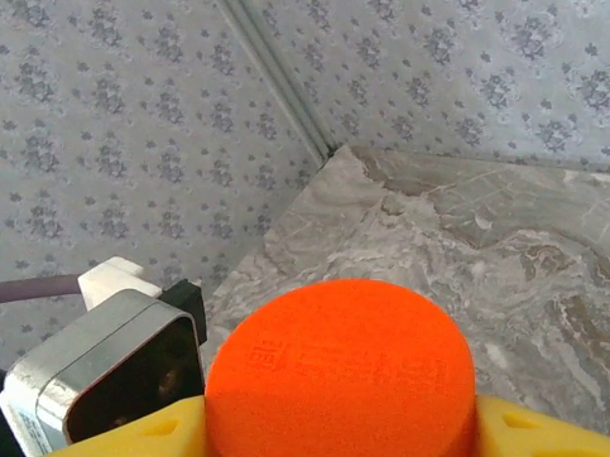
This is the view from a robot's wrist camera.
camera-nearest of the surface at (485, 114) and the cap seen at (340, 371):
cap seen at (340, 371)
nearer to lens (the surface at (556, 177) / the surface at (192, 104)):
surface at (556, 177)
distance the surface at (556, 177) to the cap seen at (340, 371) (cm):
57.3
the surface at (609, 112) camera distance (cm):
50.4
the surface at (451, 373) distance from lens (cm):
8.6
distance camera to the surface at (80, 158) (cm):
67.2
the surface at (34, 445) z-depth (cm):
12.3
